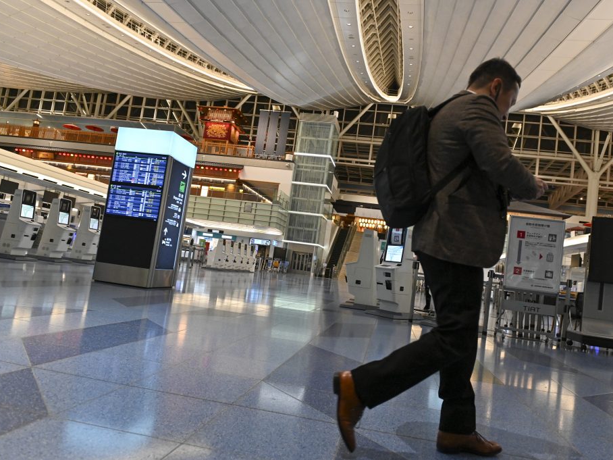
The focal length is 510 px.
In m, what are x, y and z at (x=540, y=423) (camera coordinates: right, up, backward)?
(1.08, -0.90, -2.34)

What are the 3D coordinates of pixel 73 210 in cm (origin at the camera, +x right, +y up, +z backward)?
(-644, 54, -1417)

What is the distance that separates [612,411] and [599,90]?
33313 millimetres

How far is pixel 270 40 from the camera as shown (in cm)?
2234

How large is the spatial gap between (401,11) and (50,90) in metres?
35.5

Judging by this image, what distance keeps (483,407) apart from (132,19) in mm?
30414

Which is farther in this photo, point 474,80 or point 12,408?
point 474,80

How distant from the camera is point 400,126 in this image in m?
1.89

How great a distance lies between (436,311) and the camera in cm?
186

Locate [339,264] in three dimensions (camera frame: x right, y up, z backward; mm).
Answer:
(2210, -2320, -34315)

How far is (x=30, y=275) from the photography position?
6789mm

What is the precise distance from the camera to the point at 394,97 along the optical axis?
34977 millimetres

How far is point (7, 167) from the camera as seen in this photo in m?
18.7

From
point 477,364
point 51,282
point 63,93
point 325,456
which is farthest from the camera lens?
point 63,93

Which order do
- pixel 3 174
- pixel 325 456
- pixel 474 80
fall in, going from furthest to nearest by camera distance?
pixel 3 174, pixel 474 80, pixel 325 456

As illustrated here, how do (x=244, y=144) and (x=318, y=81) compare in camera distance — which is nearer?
(x=318, y=81)

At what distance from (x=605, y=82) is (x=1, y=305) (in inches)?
1317

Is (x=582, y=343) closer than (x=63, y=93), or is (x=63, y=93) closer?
(x=582, y=343)

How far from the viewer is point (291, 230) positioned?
32.6 metres

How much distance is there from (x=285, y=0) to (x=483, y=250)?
18.7 meters

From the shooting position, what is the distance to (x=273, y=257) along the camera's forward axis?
31330mm

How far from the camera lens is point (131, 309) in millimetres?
4574

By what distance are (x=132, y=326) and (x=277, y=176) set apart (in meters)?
30.5
